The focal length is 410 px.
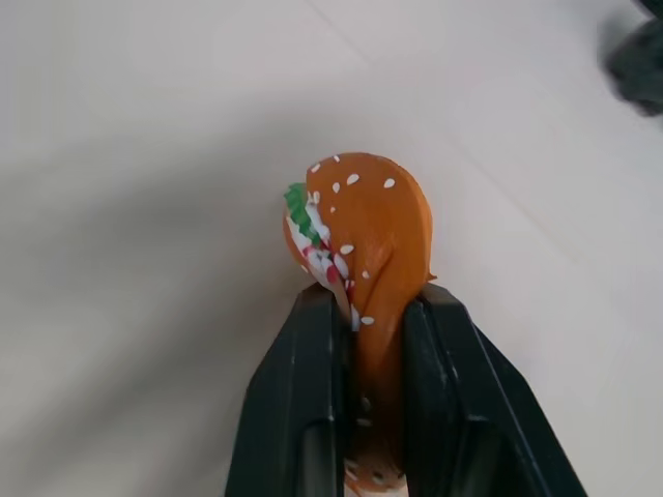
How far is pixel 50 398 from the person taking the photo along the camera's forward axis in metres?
0.08

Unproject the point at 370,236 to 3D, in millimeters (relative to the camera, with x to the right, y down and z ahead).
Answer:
(8, -3, 76)

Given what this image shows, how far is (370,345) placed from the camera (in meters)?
0.07

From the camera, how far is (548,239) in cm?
16.9

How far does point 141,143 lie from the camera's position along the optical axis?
0.11 m

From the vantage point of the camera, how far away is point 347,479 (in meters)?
0.07

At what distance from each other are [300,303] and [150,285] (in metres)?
0.04

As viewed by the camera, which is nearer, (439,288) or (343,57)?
(439,288)

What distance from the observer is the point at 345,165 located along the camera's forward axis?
0.08 meters

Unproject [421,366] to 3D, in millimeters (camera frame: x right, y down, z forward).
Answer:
(14, 17, 61)

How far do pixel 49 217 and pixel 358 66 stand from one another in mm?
123

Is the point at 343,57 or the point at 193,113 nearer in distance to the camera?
the point at 193,113

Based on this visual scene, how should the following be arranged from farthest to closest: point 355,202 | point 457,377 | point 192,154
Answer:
point 192,154 → point 355,202 → point 457,377

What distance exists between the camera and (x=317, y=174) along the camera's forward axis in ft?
0.28

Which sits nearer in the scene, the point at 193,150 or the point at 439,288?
the point at 439,288

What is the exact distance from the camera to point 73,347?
0.09 meters

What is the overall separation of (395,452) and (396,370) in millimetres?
14

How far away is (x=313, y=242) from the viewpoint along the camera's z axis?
0.08 metres

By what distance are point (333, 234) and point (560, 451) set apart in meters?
0.05

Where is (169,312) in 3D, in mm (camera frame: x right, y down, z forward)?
(-37, 14, 95)

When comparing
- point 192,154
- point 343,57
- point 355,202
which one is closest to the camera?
point 355,202
